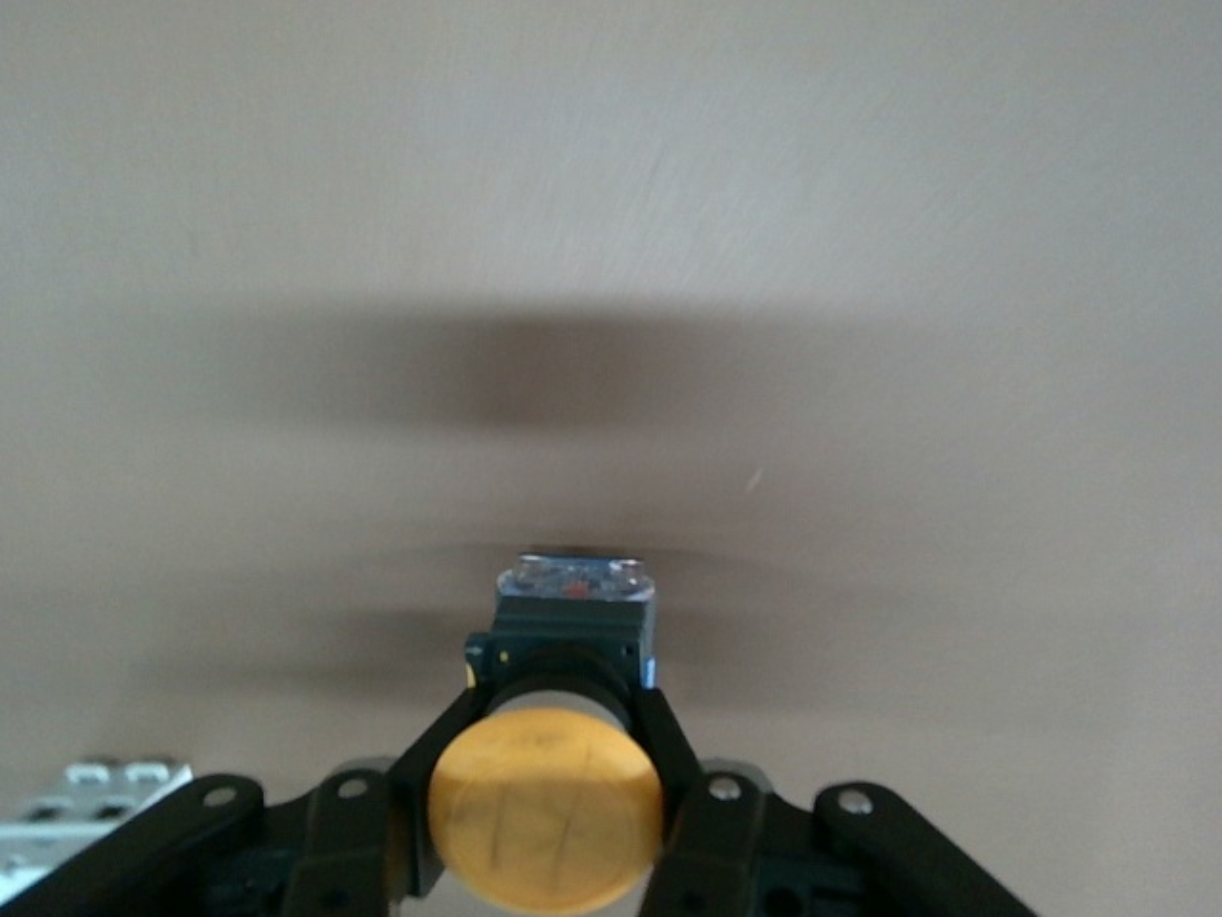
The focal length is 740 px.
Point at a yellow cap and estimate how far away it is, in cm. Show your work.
Location: (545, 797)
Endpoints: (428, 811), (661, 811)
Size in pixels = 661 − 428 = 233 px
Actual size ≈ 3.6 cm
Distance from the camera = focal length × actual size / size in pixels = 740 × 3.6 / 233 = 11.4 cm
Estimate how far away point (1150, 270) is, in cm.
18.5
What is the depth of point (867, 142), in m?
0.18
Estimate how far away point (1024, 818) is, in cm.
22.0
